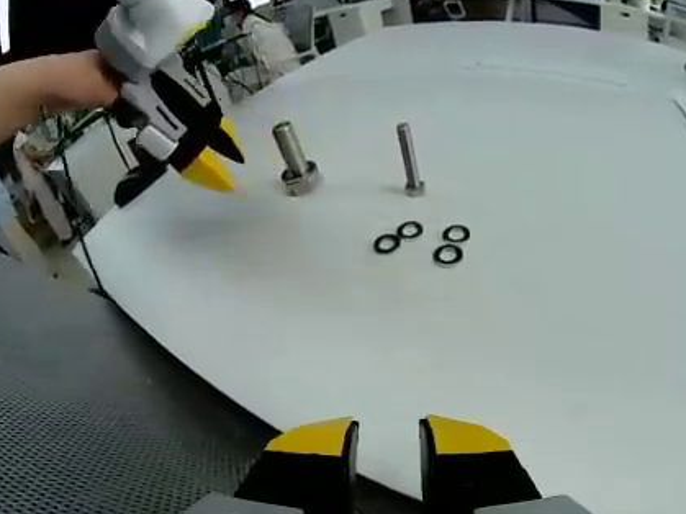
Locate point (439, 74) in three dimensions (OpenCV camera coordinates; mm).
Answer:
(151, -299, 488)

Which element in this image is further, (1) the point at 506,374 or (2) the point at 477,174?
(2) the point at 477,174

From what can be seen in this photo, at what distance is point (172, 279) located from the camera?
292mm

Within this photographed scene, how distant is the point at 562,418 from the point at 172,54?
37.8 centimetres

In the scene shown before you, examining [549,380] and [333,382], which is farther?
[333,382]

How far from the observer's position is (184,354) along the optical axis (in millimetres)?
223

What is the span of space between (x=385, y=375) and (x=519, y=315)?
8.2 cm

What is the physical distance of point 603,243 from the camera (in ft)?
0.60

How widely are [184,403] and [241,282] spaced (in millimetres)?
103

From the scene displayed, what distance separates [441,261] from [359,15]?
3546mm

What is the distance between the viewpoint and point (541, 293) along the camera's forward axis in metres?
0.18

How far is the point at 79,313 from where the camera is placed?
301 mm

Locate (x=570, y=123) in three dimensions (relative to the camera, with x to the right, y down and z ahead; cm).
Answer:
(24.5, -15.0, 29.7)

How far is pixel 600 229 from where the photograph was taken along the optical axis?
192 millimetres

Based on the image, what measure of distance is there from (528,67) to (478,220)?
412 mm

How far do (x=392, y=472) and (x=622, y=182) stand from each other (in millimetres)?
282

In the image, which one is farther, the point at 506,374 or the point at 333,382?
the point at 333,382

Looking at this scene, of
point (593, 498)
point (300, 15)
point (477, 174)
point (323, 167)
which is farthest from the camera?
point (300, 15)

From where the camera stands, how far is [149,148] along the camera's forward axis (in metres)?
0.23

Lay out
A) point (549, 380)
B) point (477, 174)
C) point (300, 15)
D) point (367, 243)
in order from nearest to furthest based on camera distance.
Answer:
1. point (549, 380)
2. point (367, 243)
3. point (477, 174)
4. point (300, 15)

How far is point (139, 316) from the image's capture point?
0.882 feet

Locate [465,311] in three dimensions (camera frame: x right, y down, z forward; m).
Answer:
(0.069, 0.031, 0.184)

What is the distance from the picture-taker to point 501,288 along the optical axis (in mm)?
187
